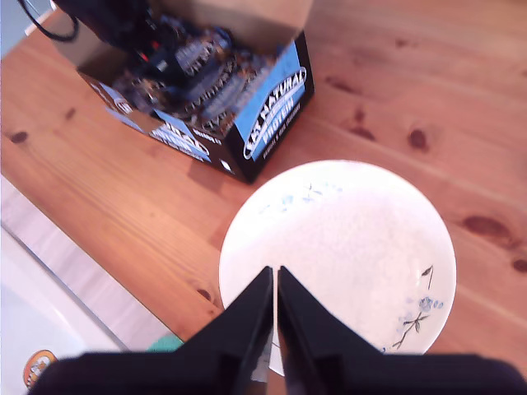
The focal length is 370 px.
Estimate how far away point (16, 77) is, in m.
0.630
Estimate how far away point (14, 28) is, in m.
1.201
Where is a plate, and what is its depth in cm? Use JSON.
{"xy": [346, 247], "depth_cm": 34.5}
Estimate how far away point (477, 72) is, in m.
0.406
